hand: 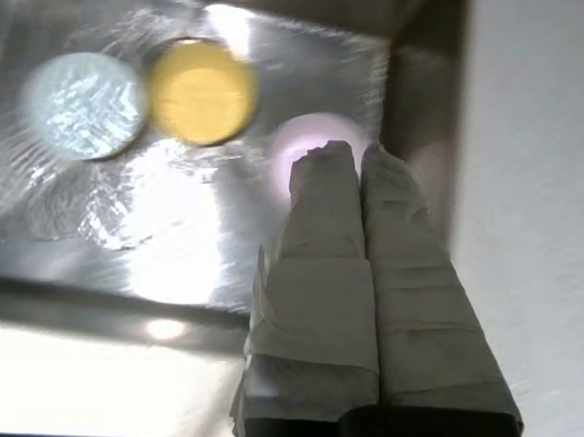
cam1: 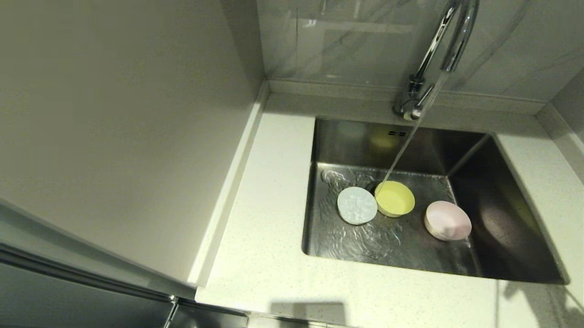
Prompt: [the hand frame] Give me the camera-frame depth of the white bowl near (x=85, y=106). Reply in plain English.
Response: The white bowl near (x=85, y=106) sits about 57.0 cm away.

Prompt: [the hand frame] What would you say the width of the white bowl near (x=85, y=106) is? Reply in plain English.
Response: Something like 13.7 cm.

